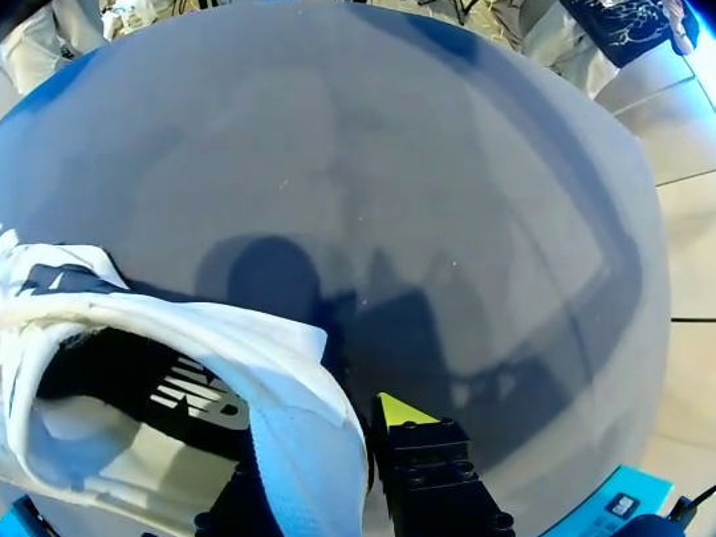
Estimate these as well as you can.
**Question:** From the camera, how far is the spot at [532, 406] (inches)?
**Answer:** 7.1 inches.

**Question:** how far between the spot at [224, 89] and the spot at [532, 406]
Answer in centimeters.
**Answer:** 34.6 centimeters.

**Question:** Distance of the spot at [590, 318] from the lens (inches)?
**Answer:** 8.3 inches.

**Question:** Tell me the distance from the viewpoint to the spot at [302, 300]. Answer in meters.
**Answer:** 0.153 meters.

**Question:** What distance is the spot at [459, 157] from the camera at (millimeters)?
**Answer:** 189 millimeters.

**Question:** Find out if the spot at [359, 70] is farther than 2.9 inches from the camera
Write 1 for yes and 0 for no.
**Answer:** 1

